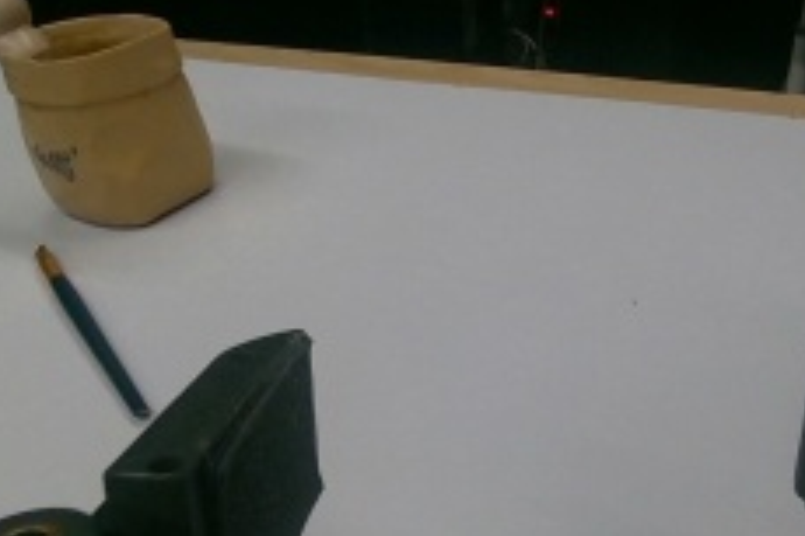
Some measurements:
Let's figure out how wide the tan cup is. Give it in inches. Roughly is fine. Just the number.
3
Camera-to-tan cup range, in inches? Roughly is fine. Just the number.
12
